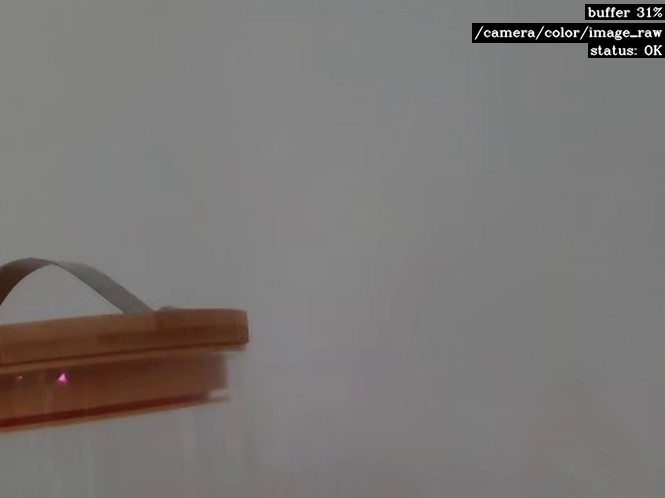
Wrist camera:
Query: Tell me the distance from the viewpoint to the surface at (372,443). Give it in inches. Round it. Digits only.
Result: 18
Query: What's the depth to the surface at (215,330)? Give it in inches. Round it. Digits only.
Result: 13
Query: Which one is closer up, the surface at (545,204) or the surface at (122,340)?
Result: surface at (122,340)
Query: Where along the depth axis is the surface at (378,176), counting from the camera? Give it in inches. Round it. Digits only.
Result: 19
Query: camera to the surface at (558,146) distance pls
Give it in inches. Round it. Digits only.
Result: 18
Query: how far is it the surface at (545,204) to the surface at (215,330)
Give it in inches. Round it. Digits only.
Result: 7
